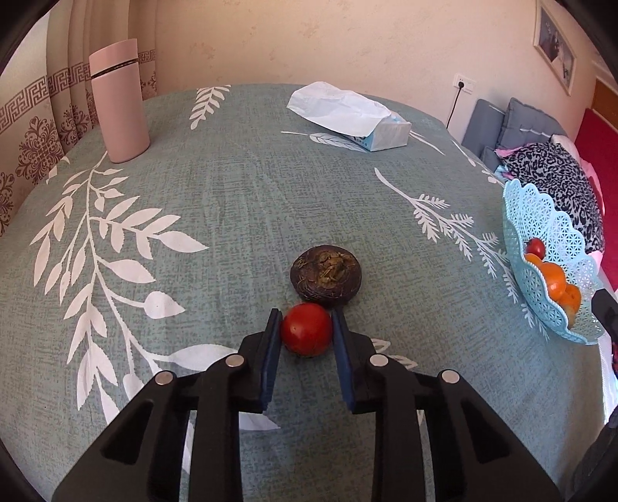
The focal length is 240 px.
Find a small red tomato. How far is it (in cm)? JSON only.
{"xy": [305, 326], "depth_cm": 10.8}
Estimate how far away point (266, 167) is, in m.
0.220
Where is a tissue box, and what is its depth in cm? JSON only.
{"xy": [391, 133], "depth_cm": 26.9}
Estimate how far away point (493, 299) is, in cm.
15.6
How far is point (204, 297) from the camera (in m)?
0.132
